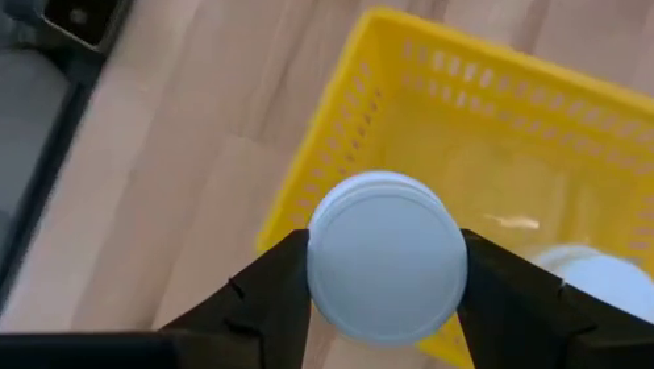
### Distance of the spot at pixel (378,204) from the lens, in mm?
97

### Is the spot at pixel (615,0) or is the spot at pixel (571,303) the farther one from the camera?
spot at pixel (615,0)

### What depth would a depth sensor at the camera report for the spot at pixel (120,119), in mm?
251

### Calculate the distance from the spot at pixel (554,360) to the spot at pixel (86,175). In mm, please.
257

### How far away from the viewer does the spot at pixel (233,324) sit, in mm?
61

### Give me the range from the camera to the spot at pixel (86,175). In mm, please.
250

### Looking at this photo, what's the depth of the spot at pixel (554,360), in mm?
61

